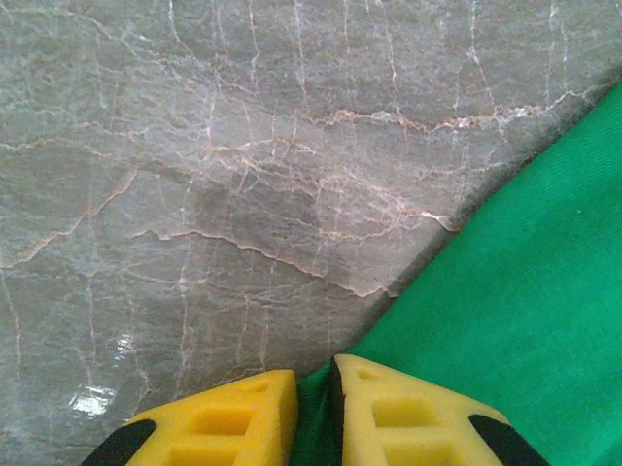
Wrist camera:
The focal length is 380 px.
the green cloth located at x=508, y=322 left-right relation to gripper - right
